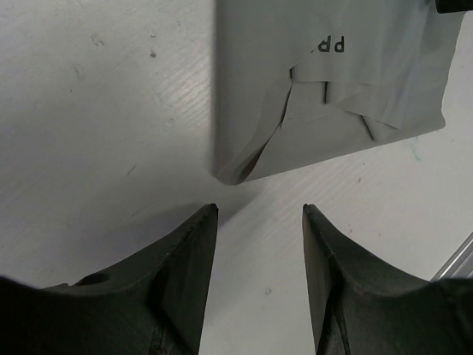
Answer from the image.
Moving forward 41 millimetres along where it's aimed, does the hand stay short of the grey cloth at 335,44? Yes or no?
yes

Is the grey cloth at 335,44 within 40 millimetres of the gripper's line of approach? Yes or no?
no

